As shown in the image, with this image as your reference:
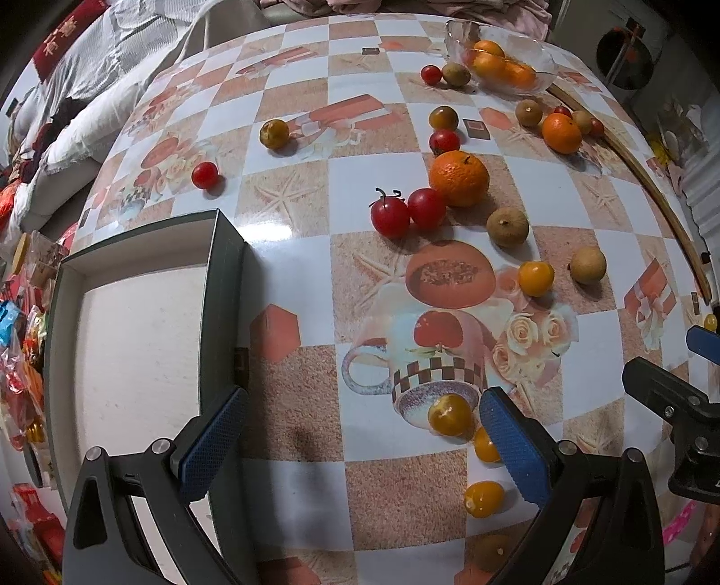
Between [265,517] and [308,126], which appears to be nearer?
[265,517]

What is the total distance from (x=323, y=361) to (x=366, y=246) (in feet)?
0.23

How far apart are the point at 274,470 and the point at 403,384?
0.09m

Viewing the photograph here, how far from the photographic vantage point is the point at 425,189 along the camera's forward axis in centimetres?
14.5

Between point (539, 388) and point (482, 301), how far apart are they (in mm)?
63

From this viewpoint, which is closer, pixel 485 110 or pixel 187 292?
pixel 187 292

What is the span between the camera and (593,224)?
15.5 cm

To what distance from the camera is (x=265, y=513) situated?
12.4cm

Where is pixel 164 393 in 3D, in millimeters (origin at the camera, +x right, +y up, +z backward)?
(-126, -54, -138)

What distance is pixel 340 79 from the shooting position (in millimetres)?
202

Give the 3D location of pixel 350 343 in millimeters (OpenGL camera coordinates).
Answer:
(-6, -19, -145)

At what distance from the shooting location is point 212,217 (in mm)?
133

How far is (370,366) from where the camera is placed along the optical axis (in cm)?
14.2

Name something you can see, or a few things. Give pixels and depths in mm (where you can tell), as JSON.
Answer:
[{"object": "yellow cherry tomato", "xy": [449, 414], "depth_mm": 119}, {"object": "checked tablecloth", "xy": [315, 234], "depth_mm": 161}, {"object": "dark-walled tray", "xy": [225, 279], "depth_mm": 137}, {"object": "mandarin", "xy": [459, 179], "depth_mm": 137}, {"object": "glass bowl", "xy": [538, 56]}]

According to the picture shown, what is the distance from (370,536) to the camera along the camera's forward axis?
0.12 m

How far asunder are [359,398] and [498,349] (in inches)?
3.16

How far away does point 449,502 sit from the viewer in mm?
121
